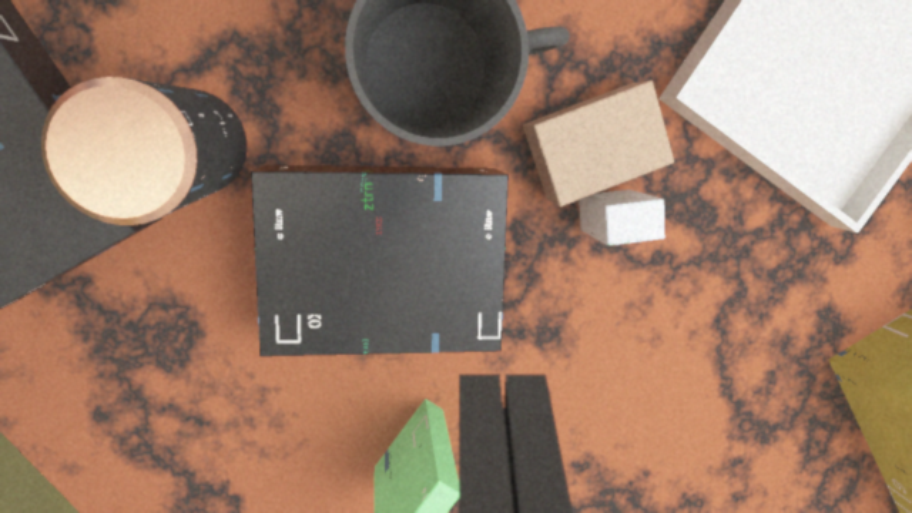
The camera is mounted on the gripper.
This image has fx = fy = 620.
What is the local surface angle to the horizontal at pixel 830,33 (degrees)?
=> 0
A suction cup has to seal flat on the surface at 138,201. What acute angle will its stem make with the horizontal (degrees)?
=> 90
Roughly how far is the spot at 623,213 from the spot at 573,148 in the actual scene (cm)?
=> 5.1
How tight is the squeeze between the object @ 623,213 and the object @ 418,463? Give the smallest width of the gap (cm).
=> 16.3
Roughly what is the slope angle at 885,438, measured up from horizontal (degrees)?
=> 90
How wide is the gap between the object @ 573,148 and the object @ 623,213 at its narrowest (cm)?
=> 0.5
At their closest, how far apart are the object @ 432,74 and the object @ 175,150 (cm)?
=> 7.5
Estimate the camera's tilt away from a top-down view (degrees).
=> 14
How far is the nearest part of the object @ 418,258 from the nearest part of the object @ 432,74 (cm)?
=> 1.9
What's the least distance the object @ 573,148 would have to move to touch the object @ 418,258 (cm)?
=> 2.8
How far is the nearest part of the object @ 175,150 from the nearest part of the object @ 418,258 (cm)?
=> 1.3
